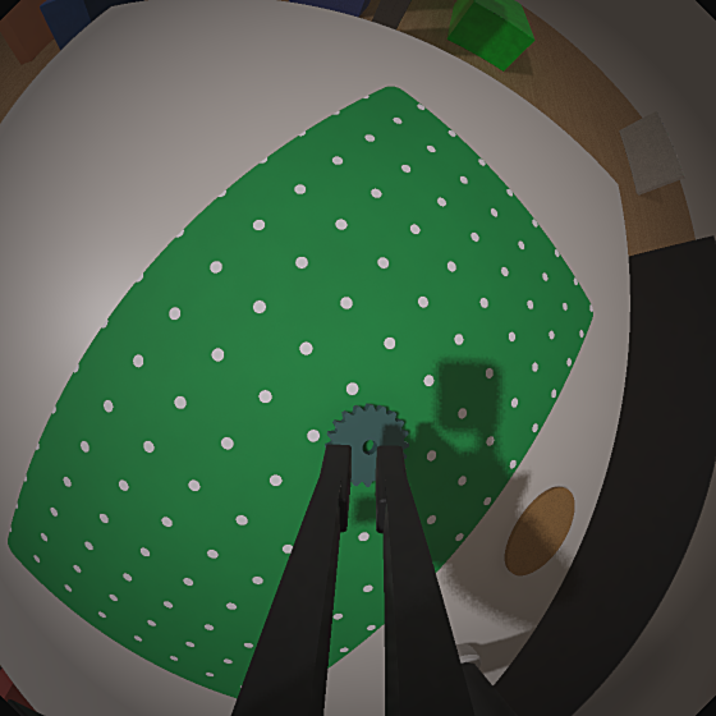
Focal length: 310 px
Operator: teleop check: sideways distance from claw to the coaster at <540, 531>? Roughly is fine.
Robot: right: 6 inches
Operator: The coaster at <540, 531> relative to the end effector axis, up/down, as seen from the wrist camera? Roughly is fine.
Robot: down: 6 inches
Operator: To line the hand up with point <563, 519>, how far left or right, and how far up or down? Roughly is fine.
Robot: right: 8 inches, then down: 6 inches
Operator: Which is nearer the gripper: point <385, 336>, or the gear at <363, 430>?
Robot: the gear at <363, 430>
Operator: How far forward must the end effector still travel before its fingertips draw even with the coaster at <540, 531>? Roughly is fine.
Robot: around 3 inches
